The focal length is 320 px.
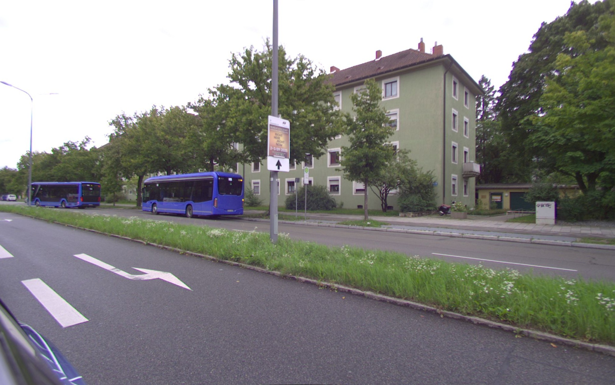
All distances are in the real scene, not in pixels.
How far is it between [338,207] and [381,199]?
497 cm

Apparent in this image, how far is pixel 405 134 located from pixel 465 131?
27.7 feet

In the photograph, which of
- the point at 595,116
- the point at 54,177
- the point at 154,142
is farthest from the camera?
the point at 54,177

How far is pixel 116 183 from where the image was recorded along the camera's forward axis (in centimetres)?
4442

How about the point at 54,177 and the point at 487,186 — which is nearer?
the point at 487,186

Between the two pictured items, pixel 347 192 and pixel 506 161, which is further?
pixel 506 161

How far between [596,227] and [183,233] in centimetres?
1828

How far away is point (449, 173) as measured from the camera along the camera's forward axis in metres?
28.0

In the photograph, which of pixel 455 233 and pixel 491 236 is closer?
pixel 491 236

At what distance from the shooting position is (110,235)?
1108 cm

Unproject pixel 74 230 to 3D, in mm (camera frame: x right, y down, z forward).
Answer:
(-9378, 1575, 13122)

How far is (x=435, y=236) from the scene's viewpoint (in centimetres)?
1389

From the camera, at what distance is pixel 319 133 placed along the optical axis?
21950mm

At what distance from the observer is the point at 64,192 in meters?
43.7

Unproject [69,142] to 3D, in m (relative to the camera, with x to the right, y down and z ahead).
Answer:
(-39.63, -7.96, 54.16)

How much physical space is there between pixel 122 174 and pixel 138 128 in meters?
7.62

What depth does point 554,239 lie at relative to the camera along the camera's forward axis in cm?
1223

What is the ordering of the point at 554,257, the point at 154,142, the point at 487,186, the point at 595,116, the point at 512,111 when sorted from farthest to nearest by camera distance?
the point at 487,186
the point at 154,142
the point at 512,111
the point at 595,116
the point at 554,257

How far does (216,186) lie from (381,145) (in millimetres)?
11400

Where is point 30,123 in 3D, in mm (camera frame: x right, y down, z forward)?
(-22805, -5561, 26755)

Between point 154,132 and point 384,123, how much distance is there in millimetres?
22439

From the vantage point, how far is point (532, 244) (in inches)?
459

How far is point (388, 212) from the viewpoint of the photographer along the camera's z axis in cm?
2568
